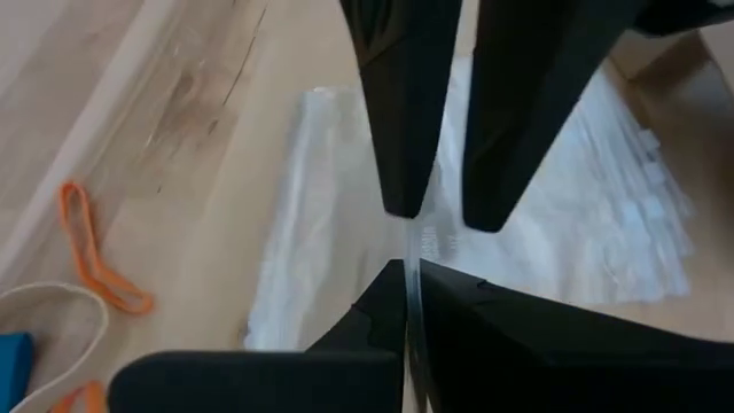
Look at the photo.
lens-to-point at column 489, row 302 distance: 0.07 metres.
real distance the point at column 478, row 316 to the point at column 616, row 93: 0.28 metres.
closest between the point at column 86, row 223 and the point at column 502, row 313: The point at column 502, row 313.
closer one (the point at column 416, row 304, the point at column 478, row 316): The point at column 478, row 316.
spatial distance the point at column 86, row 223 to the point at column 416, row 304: 0.19 metres.
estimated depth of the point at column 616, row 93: 0.27 metres.
